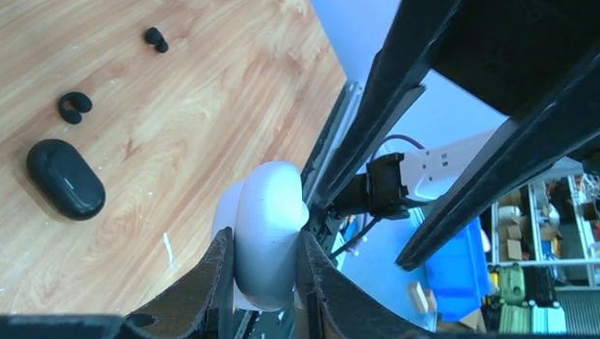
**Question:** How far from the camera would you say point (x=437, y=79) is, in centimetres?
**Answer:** 83.5

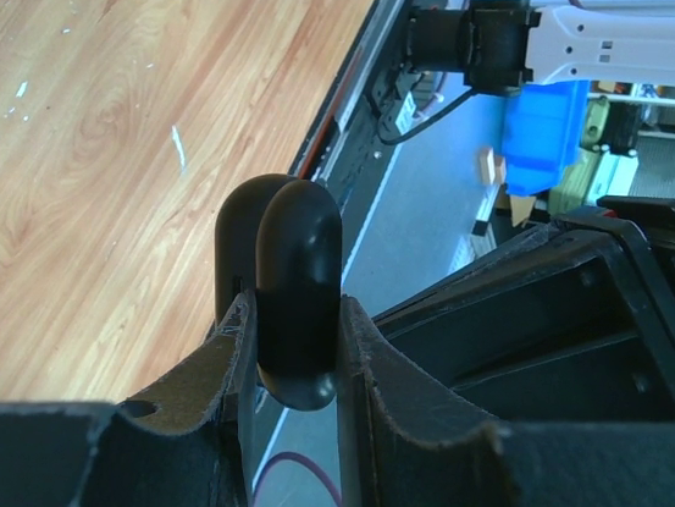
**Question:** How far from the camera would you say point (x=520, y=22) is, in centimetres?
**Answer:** 47.7

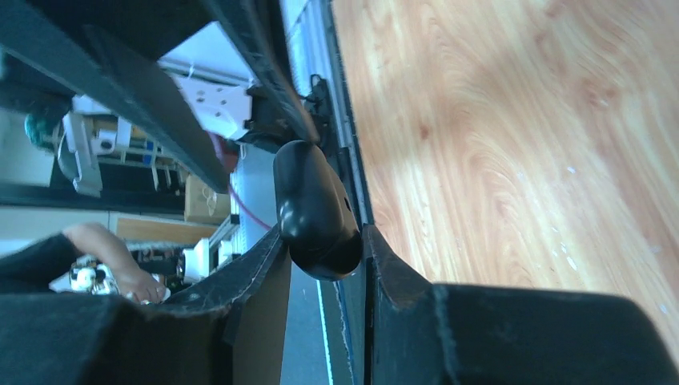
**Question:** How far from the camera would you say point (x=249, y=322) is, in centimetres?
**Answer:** 8.1

